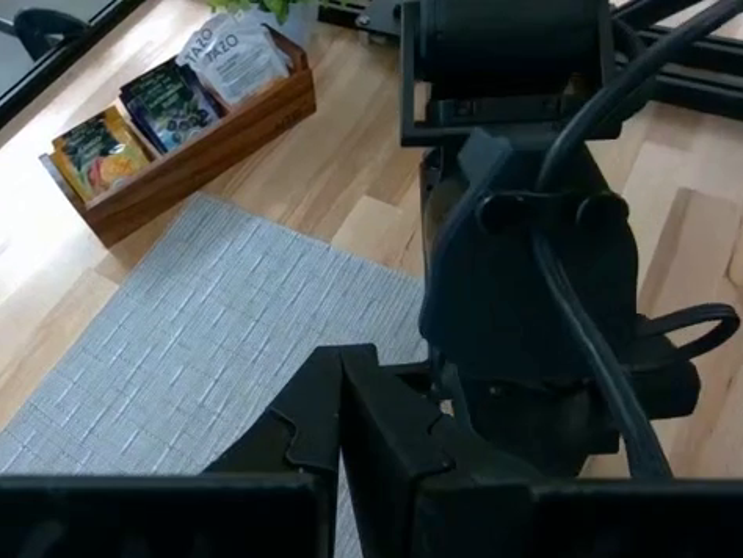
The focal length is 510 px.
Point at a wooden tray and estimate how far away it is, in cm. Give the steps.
Pixel: (268, 115)
Edge pixels: (91, 226), (306, 63)
Size in the image = sqrt((306 - 91)^2 + (226 - 63)^2) = 270 px
Physical size: about 24.0 cm
Distance from the camera = focal length * physical size / size in the image = 510 * 24.0 / 270 = 45.3 cm
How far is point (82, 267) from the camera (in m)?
0.447
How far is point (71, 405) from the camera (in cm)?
38.2
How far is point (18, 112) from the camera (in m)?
0.571
